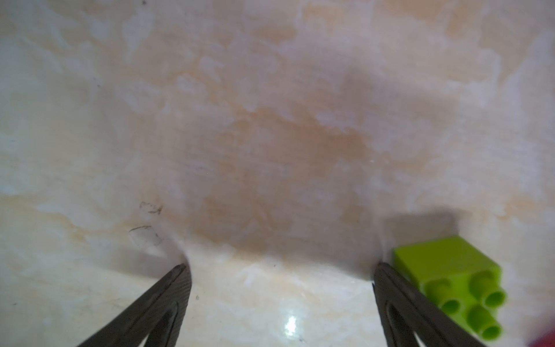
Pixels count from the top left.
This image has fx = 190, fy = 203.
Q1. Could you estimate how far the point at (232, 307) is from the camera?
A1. around 10.3 cm

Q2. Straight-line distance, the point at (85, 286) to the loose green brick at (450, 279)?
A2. around 16.6 cm

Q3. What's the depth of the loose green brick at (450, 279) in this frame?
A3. around 7.5 cm

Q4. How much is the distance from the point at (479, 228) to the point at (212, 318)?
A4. around 14.0 cm

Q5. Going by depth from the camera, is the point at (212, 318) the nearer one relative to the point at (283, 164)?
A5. no

